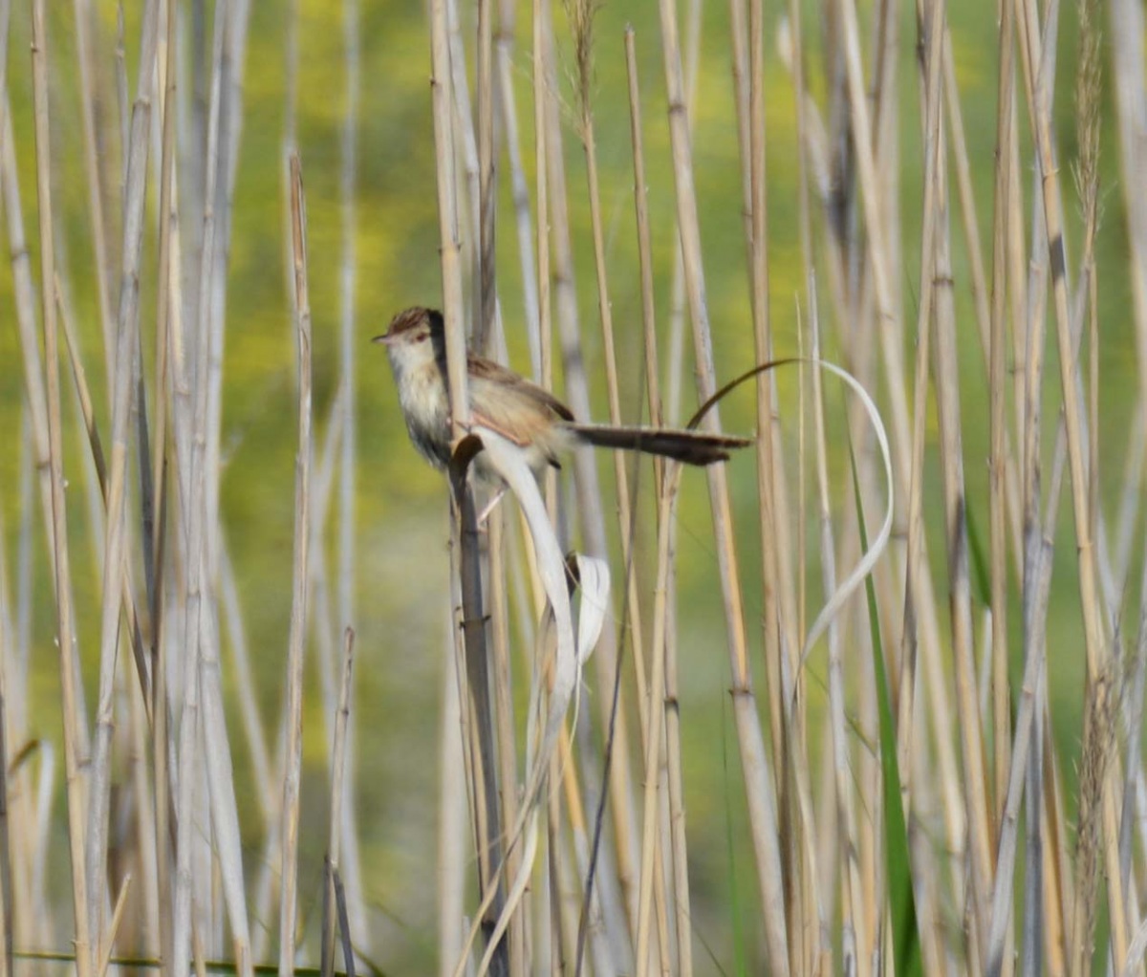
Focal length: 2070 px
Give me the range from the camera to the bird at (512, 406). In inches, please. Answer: about 27.6 inches
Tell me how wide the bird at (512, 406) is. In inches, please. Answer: about 1.5 inches
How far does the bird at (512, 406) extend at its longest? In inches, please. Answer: about 4.9 inches
